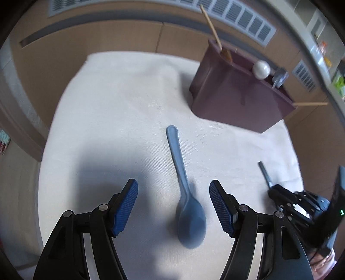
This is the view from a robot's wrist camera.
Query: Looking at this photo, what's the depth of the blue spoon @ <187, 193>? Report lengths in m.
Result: 0.138
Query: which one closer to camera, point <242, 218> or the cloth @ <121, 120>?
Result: point <242, 218>
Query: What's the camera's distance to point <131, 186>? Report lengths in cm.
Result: 9.8
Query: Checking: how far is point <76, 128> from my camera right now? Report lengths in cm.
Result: 14.0
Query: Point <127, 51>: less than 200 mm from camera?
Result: No.
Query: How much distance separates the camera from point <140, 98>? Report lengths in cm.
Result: 18.8
